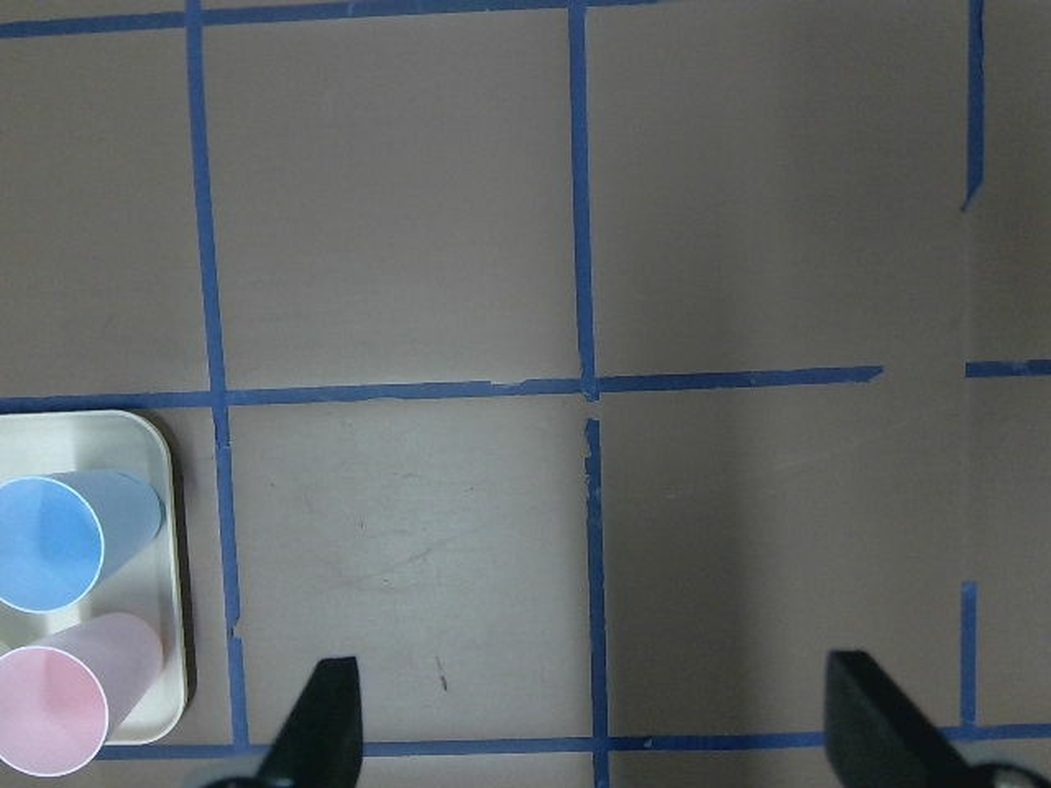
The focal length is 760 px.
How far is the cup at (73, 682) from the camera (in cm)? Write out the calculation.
Real span ~ 7.2 cm
Opposite edges: (54, 633), (99, 749)
Span in the image = sqrt((99 - 54)**2 + (749 - 633)**2) = 124 px
Distance from the camera = focal length * real span / span in the image = 760 * 7.2 / 124 = 44.1 cm
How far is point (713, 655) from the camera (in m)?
0.501
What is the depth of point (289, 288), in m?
0.489
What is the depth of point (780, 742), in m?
0.505
